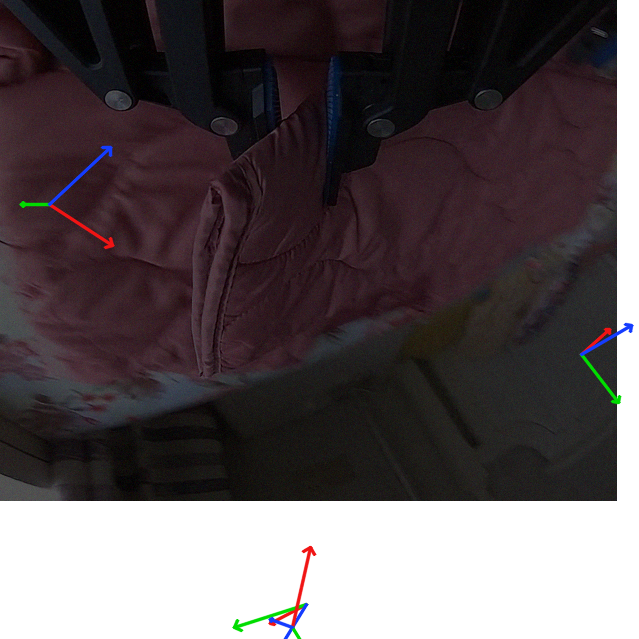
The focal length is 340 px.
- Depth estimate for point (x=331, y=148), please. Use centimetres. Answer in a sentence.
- It's roughly 8.8 cm from the lens.
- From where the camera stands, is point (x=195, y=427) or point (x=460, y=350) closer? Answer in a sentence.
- Point (x=195, y=427) is in front.
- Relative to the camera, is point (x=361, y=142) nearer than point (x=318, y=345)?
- yes
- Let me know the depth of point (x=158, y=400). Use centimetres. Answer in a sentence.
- I'd say 31.5 cm.
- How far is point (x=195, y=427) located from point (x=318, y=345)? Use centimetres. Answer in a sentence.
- They're about 47.5 cm apart.
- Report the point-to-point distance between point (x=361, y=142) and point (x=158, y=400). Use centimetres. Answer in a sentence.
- I get 34.1 cm.
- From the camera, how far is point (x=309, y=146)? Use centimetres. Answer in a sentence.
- I'd say 8.9 cm.
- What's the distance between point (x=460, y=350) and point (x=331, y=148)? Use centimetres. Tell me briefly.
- Approximately 114.8 cm.
